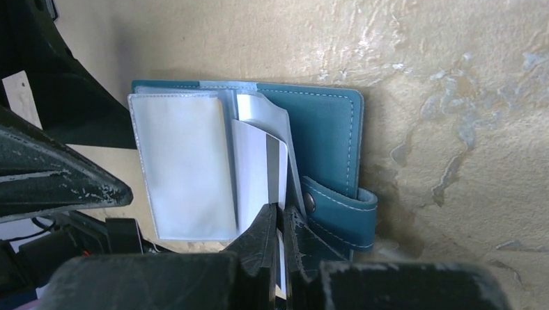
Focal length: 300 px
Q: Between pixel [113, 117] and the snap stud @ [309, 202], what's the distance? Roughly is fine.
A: 16 centimeters
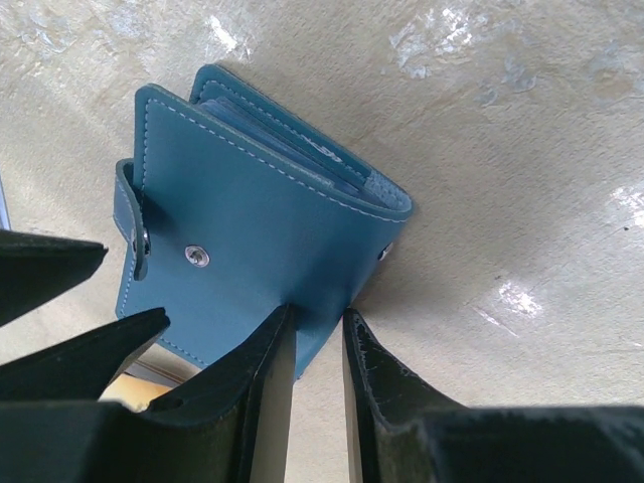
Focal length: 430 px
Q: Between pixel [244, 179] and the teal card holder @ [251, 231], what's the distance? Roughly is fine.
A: 2 centimeters
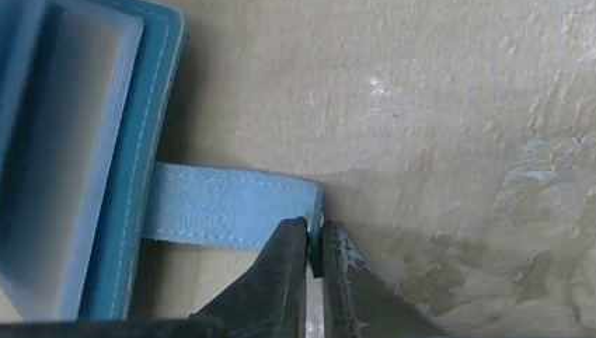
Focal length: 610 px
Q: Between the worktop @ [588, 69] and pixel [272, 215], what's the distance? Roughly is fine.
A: 8 centimeters
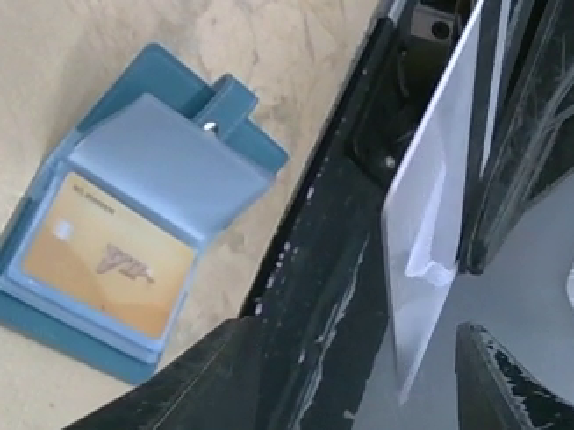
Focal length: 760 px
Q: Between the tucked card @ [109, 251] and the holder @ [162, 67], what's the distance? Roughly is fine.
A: 10 centimeters
